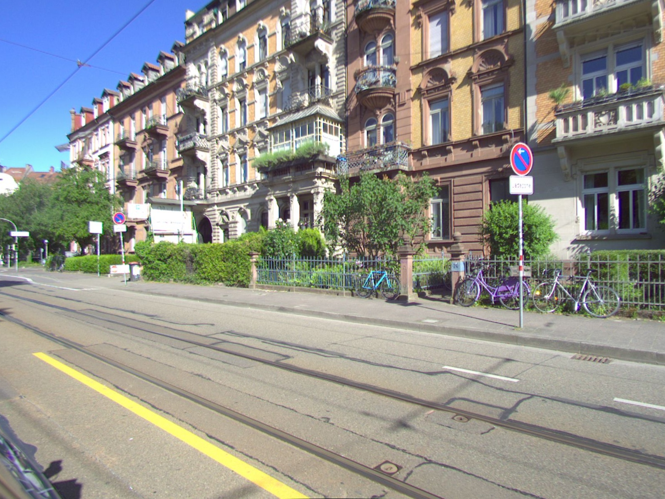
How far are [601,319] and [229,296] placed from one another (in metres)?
11.4

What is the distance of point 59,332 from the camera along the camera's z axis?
8.40 meters

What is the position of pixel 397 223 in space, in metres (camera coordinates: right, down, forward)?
(2.35, -0.91, 15.06)

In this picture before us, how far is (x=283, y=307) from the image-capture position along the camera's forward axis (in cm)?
1160

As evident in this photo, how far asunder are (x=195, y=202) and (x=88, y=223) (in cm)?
1149

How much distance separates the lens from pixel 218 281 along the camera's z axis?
61.7 ft

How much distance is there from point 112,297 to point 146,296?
4.17 feet

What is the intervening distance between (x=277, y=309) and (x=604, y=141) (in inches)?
467

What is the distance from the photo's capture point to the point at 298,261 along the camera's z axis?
15.2 metres

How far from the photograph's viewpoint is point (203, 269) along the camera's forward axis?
19591mm

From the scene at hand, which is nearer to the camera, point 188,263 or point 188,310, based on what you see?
point 188,310

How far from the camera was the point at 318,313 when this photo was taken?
422 inches

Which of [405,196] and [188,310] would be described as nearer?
[188,310]

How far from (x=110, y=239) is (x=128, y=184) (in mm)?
7463

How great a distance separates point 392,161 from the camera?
18.4 m

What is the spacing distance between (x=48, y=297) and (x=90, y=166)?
35974mm

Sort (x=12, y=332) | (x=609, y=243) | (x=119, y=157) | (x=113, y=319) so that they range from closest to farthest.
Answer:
1. (x=12, y=332)
2. (x=113, y=319)
3. (x=609, y=243)
4. (x=119, y=157)

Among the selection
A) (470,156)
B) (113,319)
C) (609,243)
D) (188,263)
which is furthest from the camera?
(188,263)

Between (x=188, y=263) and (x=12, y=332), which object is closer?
(x=12, y=332)

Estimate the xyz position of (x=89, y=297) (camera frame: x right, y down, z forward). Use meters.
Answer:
(-9.74, 1.84, 16.80)

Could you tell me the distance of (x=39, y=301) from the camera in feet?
48.9

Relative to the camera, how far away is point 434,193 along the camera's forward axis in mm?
12887

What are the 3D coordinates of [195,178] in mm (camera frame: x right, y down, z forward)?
(-10456, -5262, 31899)
